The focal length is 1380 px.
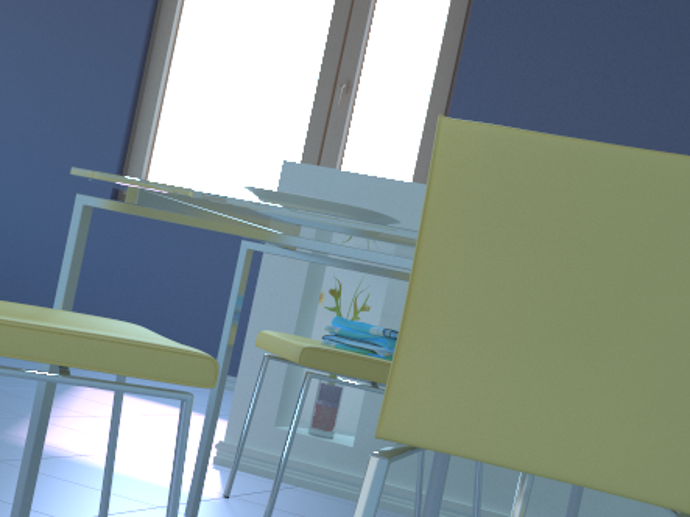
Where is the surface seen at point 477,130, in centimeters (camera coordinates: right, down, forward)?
(14, -14, 151)

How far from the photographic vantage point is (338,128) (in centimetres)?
592

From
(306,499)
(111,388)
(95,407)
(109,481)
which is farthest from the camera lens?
(95,407)

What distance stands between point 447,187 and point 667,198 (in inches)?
9.4

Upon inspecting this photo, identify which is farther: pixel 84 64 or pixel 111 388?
pixel 84 64

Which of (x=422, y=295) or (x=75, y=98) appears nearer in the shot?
(x=422, y=295)

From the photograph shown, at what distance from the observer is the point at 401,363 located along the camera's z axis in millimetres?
1577

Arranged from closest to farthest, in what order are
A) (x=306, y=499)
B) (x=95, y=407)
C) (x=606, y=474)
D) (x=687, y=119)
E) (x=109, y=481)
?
(x=606, y=474), (x=109, y=481), (x=306, y=499), (x=95, y=407), (x=687, y=119)

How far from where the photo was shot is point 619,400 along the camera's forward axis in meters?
1.49

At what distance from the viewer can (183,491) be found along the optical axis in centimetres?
298

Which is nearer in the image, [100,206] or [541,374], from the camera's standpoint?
[541,374]

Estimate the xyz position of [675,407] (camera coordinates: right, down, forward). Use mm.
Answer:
(351, 159, 1479)

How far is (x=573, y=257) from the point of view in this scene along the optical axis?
58.7 inches

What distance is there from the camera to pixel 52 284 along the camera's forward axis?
6.27 meters

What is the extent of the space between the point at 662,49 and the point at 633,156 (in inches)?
164

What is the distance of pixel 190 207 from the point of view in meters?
2.24

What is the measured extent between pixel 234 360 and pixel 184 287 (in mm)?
404

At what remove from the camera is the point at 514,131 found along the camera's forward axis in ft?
4.90

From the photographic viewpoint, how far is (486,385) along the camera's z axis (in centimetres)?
153

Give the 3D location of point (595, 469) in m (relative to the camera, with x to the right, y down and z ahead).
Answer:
(0.27, 0.23, 1.48)

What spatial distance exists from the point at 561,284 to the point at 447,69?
4367 millimetres

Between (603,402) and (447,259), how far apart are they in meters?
0.23

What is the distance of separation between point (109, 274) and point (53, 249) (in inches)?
12.5
